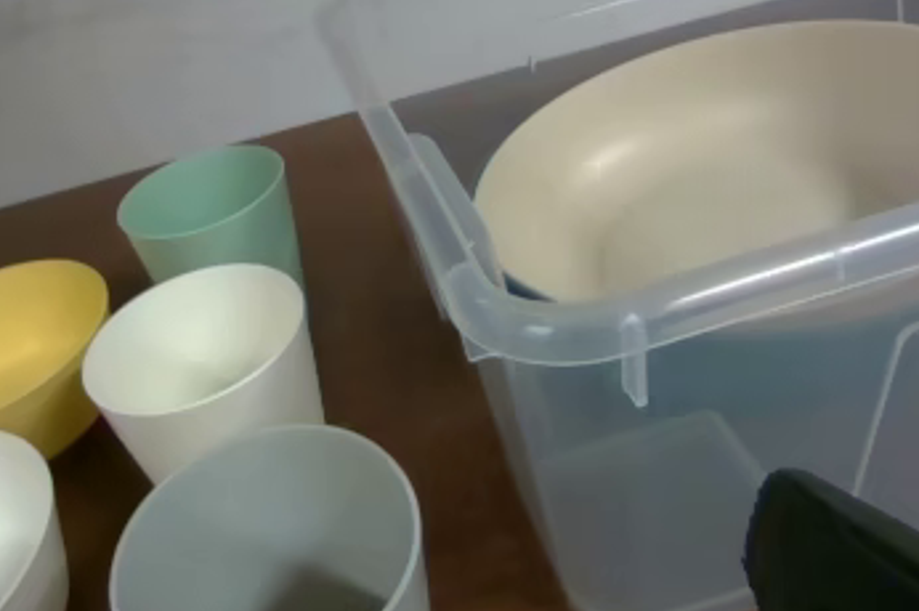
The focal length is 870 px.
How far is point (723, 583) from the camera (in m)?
0.240
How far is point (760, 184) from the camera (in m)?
0.384
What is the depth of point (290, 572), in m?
0.252
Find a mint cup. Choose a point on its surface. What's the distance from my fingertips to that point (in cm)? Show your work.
Where the fingertips would meet: pixel (340, 522), depth ≈ 9.5 cm
Mint cup: pixel (219, 187), depth ≈ 40.0 cm
Forward = object depth − fingertip depth = 40.0 − 9.5 = 30.5 cm
Right of the fingertips ≈ -5.9 cm
Down from the fingertips ≈ -4.8 cm
Total distance = √(forward² + right² + down²) = √(30.5² + (-5.9)² + (-4.8)²) = 31.4 cm
